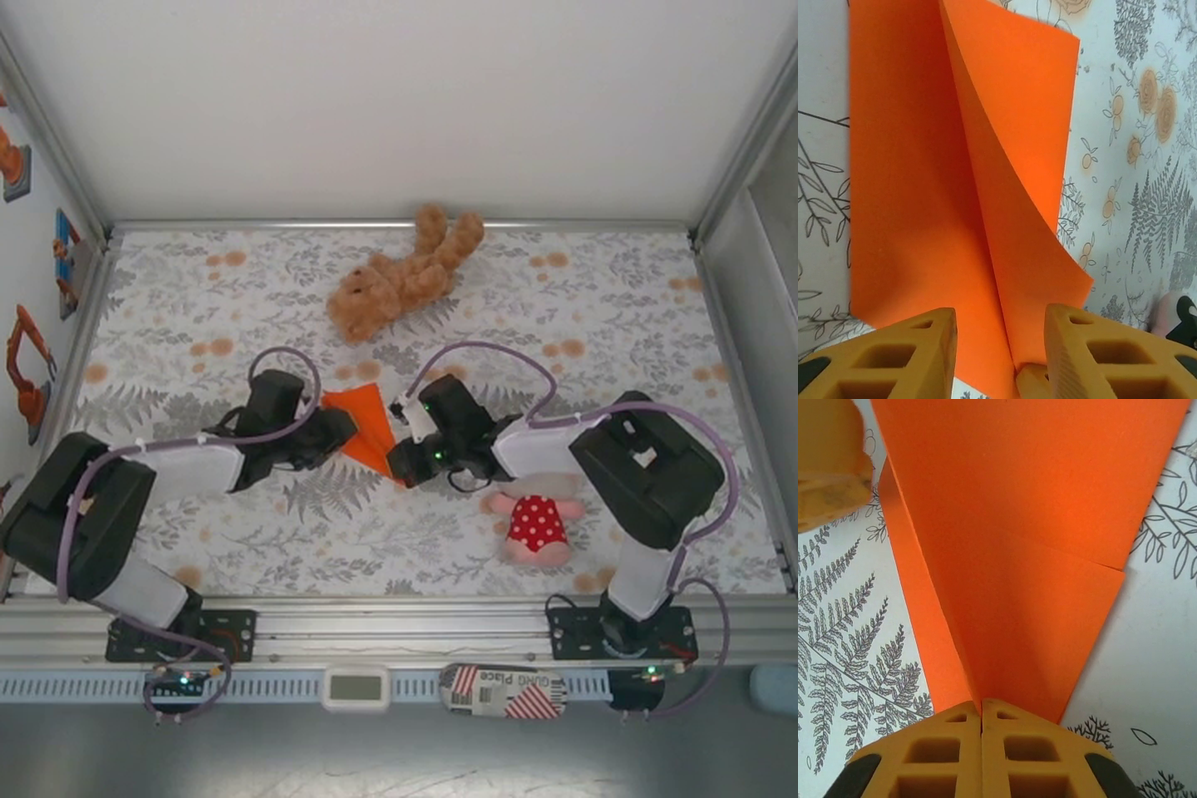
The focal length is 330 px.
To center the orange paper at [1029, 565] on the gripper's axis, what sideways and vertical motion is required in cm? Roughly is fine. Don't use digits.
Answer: one centimetre right and four centimetres up
